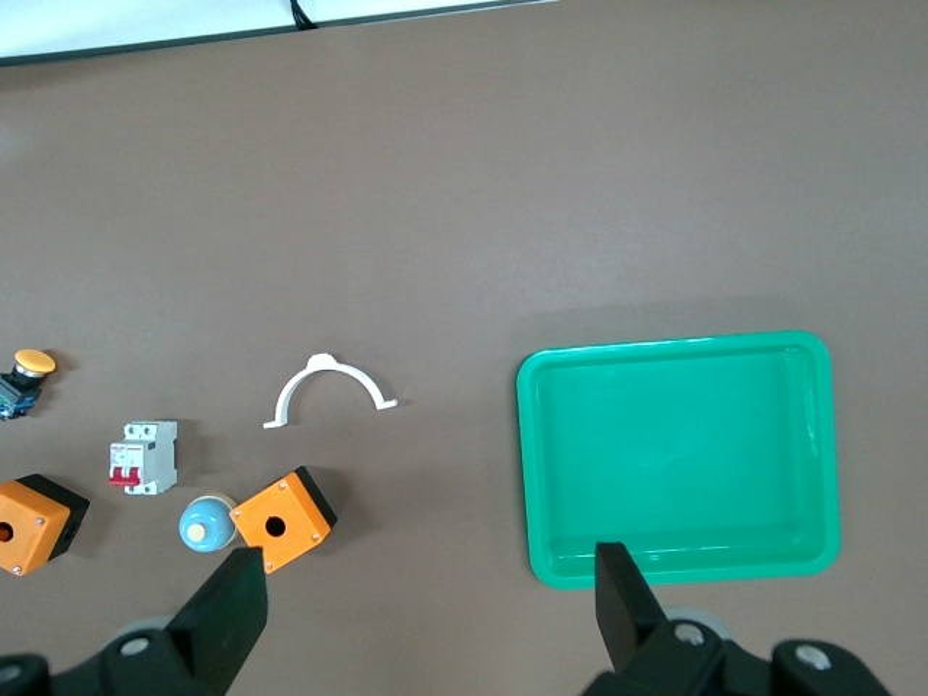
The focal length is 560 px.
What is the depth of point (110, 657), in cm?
10.1
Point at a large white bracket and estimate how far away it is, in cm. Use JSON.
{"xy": [321, 363], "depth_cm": 62.9}
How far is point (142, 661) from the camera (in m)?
0.099
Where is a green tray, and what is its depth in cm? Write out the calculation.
Position in the image: (685, 450)
Edges: (524, 472), (834, 450)
Span in pixels = √((834 − 524)² + (472 − 450)²) = 311 px
Real span ≈ 32.7 cm
Distance from the camera = focal length × real span ÷ span in pixels = 560 × 32.7 ÷ 311 = 58.9 cm
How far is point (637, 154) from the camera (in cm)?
60.8
